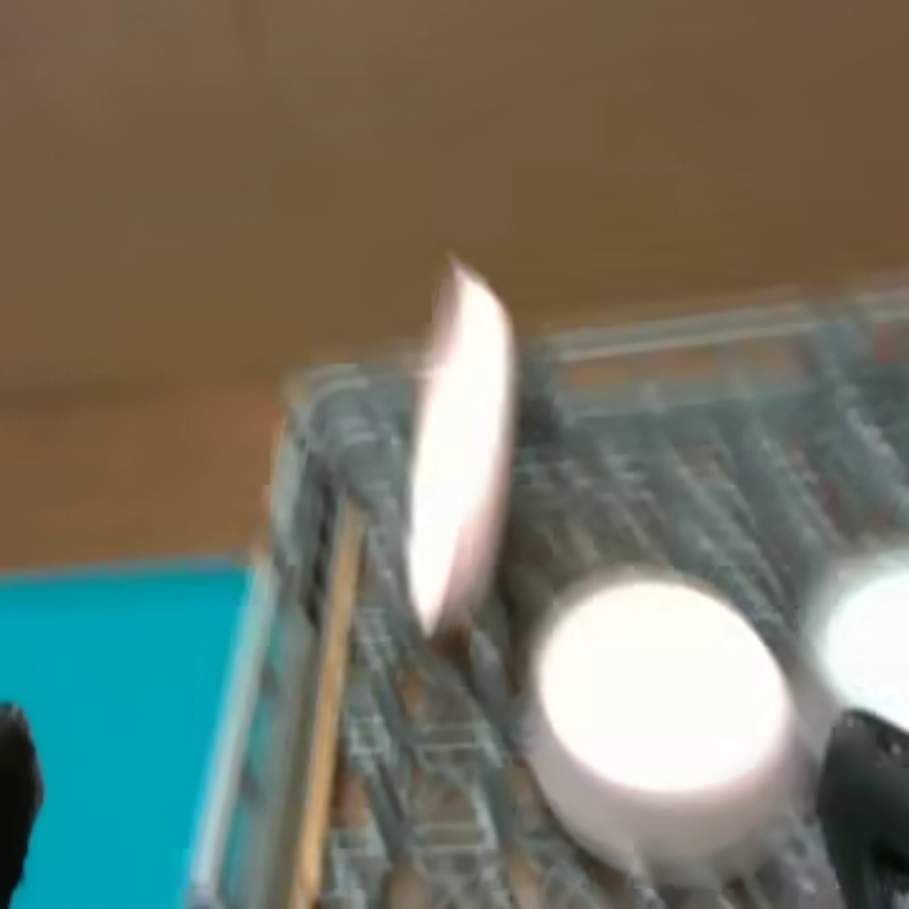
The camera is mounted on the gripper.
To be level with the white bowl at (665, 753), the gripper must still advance 0.172 m.
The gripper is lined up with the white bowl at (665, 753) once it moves 0.094 m to the right and 0.171 m down.
